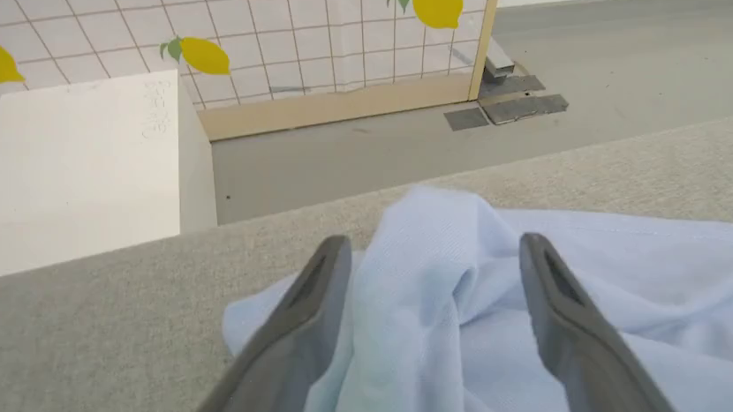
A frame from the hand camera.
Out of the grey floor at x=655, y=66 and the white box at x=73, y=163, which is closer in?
The white box.
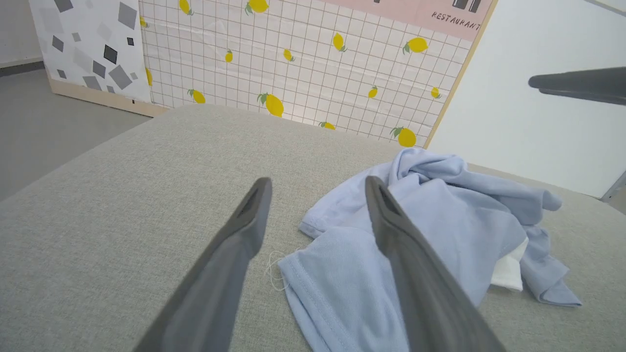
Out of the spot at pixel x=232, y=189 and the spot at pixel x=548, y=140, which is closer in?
The spot at pixel x=232, y=189.
